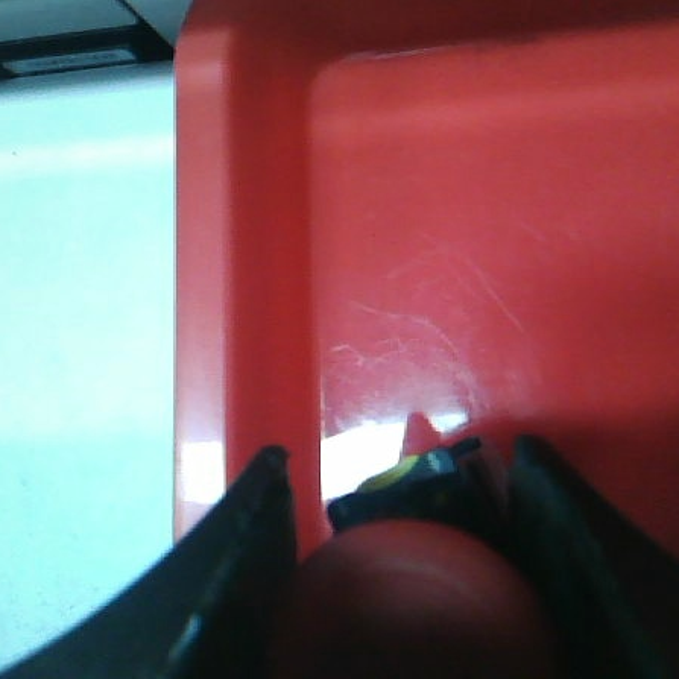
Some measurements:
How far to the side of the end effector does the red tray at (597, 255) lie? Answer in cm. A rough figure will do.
5 cm to the right
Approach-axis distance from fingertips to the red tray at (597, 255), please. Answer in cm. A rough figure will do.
8 cm
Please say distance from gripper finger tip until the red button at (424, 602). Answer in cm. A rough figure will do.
3 cm
